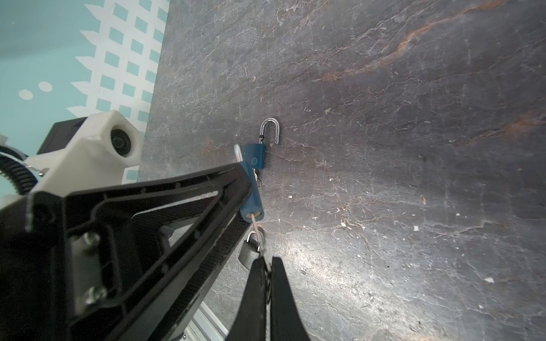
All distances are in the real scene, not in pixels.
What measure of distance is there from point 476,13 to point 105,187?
0.972ft

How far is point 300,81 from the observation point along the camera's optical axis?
0.861 feet

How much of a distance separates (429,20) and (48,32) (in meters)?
0.72

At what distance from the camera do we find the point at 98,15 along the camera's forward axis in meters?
0.49

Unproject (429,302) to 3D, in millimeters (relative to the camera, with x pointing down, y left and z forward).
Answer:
(113, -140, 165)

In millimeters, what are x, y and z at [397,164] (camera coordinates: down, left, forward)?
(1, -127, 188)

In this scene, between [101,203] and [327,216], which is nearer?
[101,203]

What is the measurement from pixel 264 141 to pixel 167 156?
0.30m

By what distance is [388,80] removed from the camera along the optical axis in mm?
200

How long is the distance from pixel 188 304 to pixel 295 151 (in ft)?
0.66

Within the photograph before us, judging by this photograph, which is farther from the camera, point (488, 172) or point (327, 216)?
point (327, 216)

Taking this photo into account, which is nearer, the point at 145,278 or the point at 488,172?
the point at 145,278

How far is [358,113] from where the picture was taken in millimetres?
214

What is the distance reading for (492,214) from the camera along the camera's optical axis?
5.86 inches

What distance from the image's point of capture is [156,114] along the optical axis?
0.52 metres

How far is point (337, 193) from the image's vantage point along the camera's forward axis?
219mm

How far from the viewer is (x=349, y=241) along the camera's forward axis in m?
0.21

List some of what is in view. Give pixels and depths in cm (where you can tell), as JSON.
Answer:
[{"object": "table", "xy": [384, 148], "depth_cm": 19.6}, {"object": "key", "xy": [257, 233]}]
